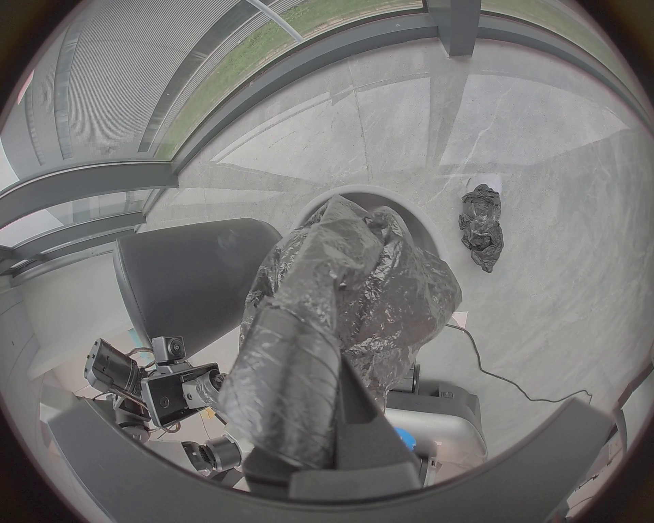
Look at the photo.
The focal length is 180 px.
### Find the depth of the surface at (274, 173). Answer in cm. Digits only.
52.5

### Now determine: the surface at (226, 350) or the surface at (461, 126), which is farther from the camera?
surface at (226, 350)

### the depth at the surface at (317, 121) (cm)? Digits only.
41.8

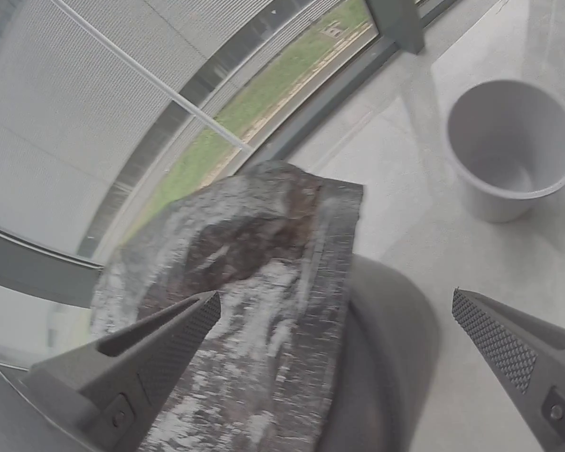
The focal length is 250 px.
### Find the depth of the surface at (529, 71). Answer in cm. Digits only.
37.5

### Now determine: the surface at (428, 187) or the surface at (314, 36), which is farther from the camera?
surface at (314, 36)

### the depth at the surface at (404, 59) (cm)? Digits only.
64.1

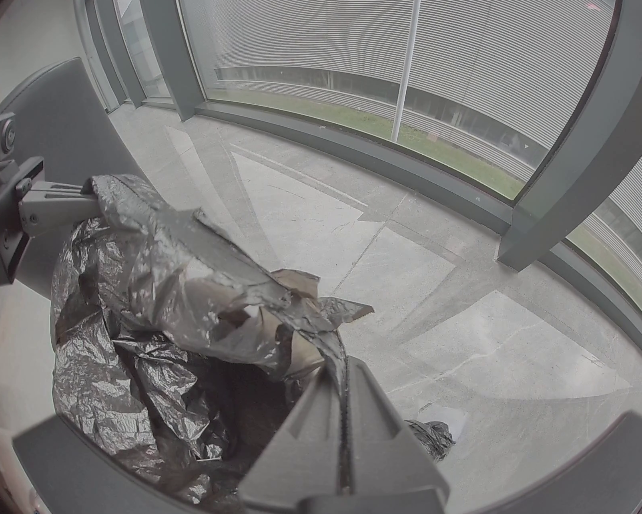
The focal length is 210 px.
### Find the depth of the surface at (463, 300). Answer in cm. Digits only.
34.0

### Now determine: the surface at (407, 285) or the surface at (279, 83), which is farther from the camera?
surface at (279, 83)

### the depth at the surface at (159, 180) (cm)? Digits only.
60.9

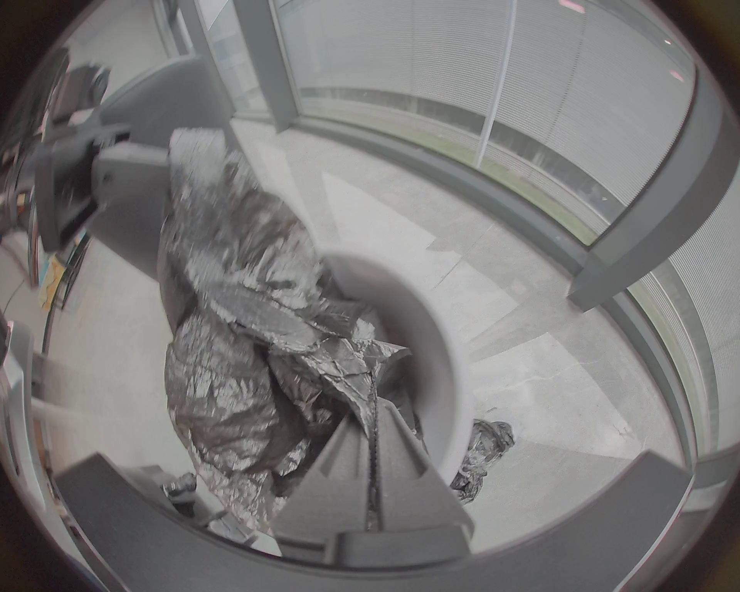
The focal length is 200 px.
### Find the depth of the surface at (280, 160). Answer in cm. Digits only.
70.4

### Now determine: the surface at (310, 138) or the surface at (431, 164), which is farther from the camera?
surface at (310, 138)

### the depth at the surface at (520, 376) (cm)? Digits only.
31.3

